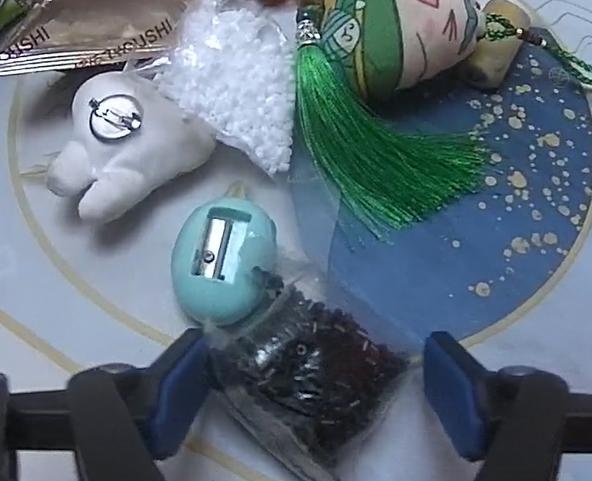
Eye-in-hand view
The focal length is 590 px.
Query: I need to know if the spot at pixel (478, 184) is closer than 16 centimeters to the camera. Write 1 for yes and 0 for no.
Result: 0
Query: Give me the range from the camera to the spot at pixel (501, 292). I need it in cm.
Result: around 19.3 centimeters
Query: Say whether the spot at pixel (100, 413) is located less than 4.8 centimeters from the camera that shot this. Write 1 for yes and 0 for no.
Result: 0
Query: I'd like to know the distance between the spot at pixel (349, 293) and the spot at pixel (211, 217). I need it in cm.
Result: around 4.9 centimeters
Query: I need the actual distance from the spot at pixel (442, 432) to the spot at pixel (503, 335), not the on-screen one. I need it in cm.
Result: around 3.9 centimeters
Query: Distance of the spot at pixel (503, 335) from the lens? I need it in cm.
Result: around 18.6 centimeters
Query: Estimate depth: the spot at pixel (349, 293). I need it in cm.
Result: around 18.8 centimeters
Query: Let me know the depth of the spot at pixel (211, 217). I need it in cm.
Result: around 18.0 centimeters
